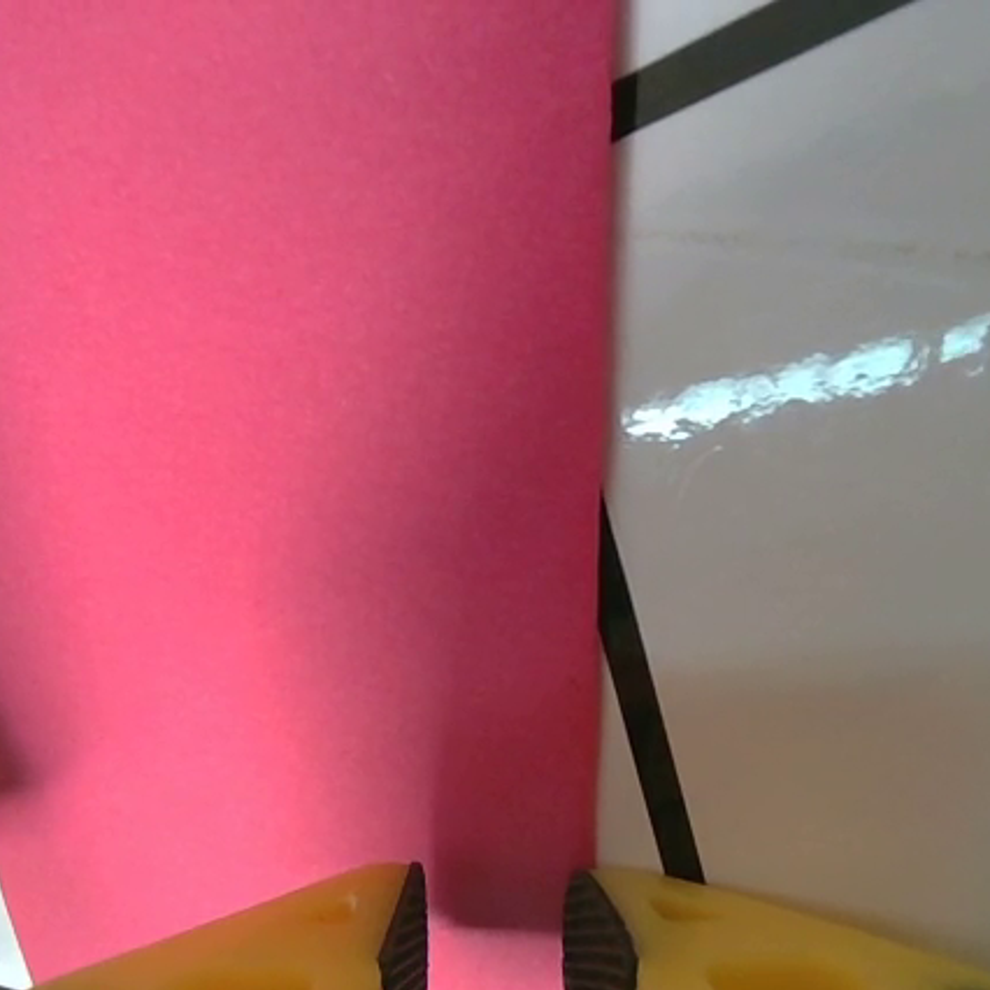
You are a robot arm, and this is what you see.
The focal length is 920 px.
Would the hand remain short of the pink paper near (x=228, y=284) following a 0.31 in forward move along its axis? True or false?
True.
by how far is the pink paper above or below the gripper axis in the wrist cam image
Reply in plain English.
Approximately 2.3 in up.
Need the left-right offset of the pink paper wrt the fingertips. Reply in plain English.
Around 1.0 in left.
